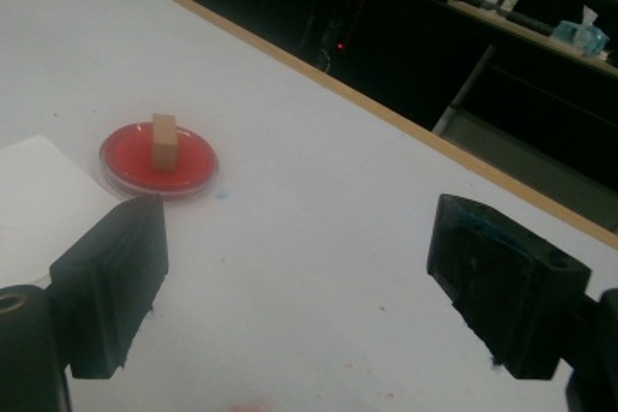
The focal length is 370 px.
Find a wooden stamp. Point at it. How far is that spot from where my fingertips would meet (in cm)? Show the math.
Where the fingertips would meet: pixel (298, 227), depth ≈ 11.2 cm
Wooden stamp: pixel (163, 139), depth ≈ 23.4 cm
Forward = object depth - fingertip depth = 23.4 - 11.2 = 12.2 cm
Right of the fingertips ≈ -7.5 cm
Down from the fingertips ≈ -4.8 cm
Total distance = √(forward² + right² + down²) = √(12.2² + (-7.5)² + (-4.8)²) = 15.1 cm
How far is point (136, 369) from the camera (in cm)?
16.3
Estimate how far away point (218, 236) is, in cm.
23.6
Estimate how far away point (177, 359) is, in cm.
17.2
